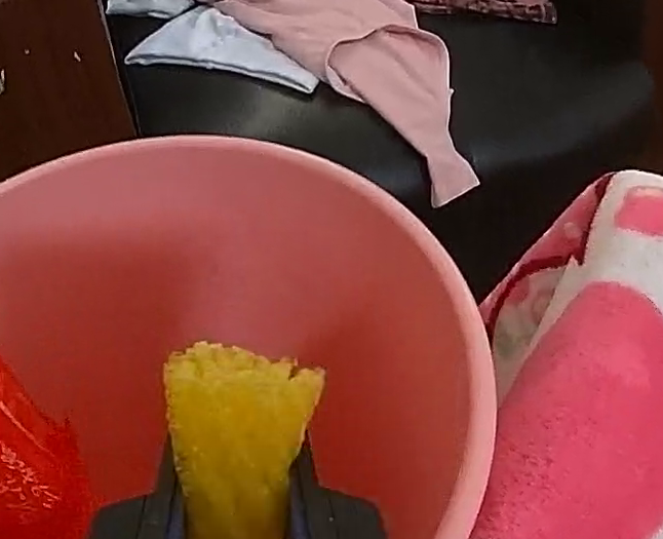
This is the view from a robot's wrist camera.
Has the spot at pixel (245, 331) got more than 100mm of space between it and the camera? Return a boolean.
True
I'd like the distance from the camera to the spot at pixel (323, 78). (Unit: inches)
22in
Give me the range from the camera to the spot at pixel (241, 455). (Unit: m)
0.10m
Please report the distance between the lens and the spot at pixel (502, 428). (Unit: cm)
18cm
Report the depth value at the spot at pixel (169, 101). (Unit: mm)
572mm
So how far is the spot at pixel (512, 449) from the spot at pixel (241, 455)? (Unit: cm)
10cm
